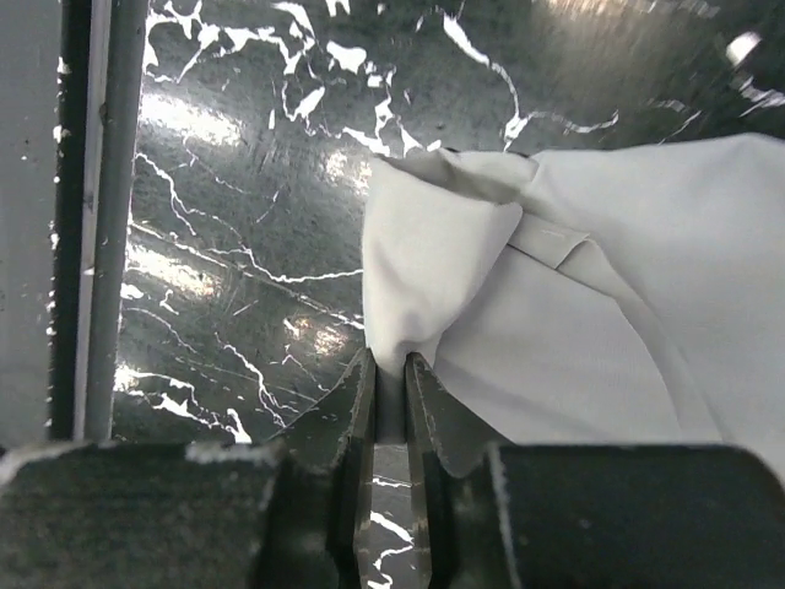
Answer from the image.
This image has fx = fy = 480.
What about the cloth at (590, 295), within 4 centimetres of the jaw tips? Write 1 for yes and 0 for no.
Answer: 0
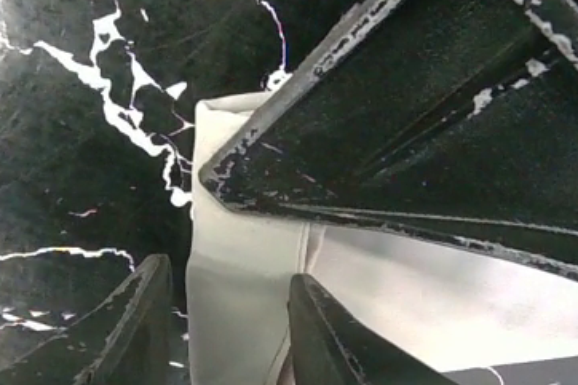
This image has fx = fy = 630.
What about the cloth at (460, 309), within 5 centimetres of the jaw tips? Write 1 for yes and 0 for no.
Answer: 0
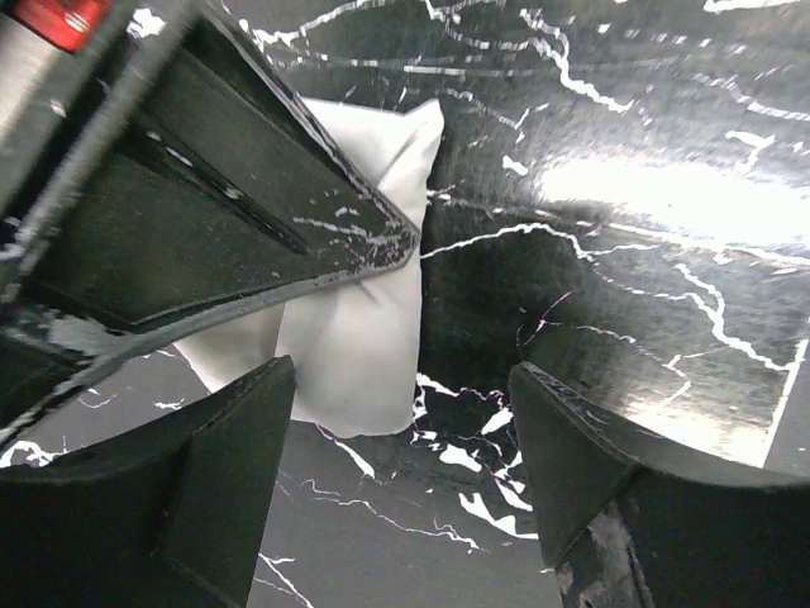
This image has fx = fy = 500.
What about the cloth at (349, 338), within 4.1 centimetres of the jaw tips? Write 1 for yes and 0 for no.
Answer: 1
